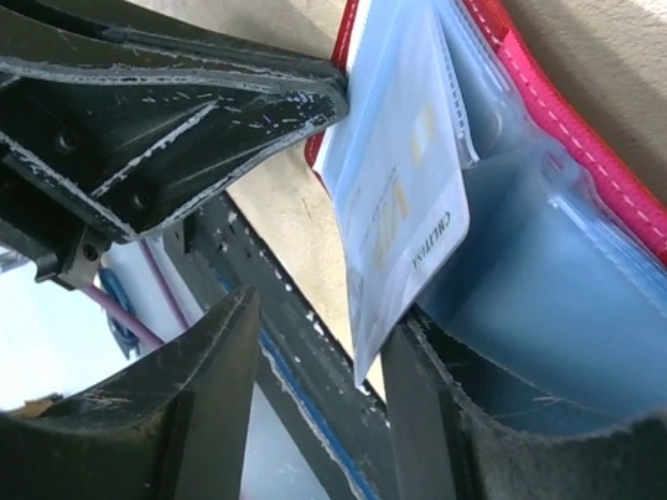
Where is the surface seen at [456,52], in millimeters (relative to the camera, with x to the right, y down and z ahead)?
(25, -40, 114)

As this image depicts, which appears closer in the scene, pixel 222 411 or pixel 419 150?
pixel 222 411

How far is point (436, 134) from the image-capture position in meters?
0.119

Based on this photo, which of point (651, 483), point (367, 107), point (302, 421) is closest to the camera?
point (651, 483)

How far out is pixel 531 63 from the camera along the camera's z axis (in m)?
0.106

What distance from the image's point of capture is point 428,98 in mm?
121

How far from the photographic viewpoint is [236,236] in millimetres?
300

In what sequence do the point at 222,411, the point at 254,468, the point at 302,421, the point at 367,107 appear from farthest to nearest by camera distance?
the point at 254,468 > the point at 302,421 > the point at 367,107 > the point at 222,411

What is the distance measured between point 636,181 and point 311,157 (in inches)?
4.90

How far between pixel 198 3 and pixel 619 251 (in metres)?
0.201

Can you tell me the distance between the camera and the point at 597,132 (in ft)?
0.369

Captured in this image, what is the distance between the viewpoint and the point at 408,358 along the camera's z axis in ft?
0.339

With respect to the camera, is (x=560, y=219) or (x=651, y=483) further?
(x=560, y=219)

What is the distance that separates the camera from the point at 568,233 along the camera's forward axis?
0.109 meters

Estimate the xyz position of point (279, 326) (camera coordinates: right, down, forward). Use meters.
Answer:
(-0.028, 0.039, 0.297)

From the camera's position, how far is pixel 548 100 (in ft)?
0.343

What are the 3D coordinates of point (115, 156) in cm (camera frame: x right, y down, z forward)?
(-6.6, -2.8, 17.1)

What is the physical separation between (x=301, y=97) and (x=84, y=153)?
6.6 centimetres

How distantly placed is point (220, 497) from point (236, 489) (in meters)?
0.024

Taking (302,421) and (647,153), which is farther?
(302,421)

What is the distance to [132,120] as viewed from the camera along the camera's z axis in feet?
0.537

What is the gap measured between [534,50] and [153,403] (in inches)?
3.85

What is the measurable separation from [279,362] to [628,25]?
9.66 inches
